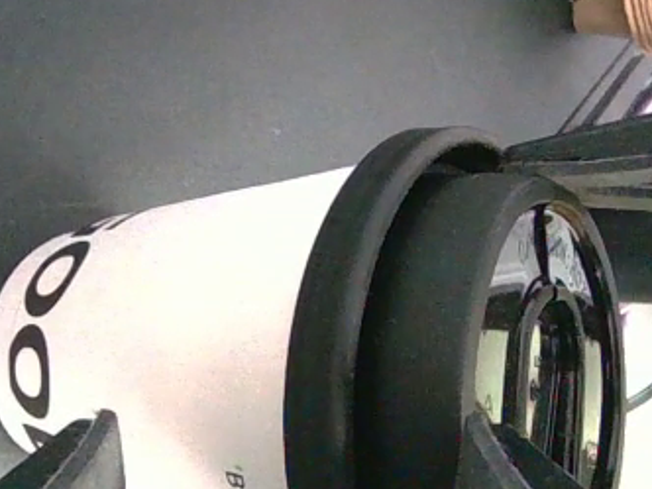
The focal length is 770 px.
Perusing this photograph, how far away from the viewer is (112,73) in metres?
0.20

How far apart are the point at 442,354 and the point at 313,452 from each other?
2.1cm

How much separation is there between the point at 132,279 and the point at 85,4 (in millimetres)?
91

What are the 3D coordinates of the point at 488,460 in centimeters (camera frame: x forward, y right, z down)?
(8.3, 1.7, 2.2)

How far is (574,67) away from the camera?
1.624 ft

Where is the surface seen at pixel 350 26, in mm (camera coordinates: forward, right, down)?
(294, 9, -84)

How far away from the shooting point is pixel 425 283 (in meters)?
0.11

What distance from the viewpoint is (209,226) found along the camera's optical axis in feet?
0.46

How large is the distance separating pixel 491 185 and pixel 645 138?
25 millimetres

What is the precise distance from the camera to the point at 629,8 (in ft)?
1.47

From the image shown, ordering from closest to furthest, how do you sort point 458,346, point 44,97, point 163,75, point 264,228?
point 458,346 < point 264,228 < point 44,97 < point 163,75

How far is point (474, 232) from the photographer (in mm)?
109

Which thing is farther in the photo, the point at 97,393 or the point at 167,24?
the point at 167,24

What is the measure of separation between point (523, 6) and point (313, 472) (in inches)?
15.05

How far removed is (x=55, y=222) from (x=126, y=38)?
0.183 ft

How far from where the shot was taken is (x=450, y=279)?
105 millimetres

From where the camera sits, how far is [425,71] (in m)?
0.34

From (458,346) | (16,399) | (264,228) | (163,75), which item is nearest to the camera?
(458,346)

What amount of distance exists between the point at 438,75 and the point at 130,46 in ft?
0.58

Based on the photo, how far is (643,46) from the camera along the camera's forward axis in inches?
18.40

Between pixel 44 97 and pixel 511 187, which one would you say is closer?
pixel 511 187

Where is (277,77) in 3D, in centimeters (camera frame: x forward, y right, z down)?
(25.9, -1.6, -5.7)

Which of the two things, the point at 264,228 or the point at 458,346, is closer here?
the point at 458,346
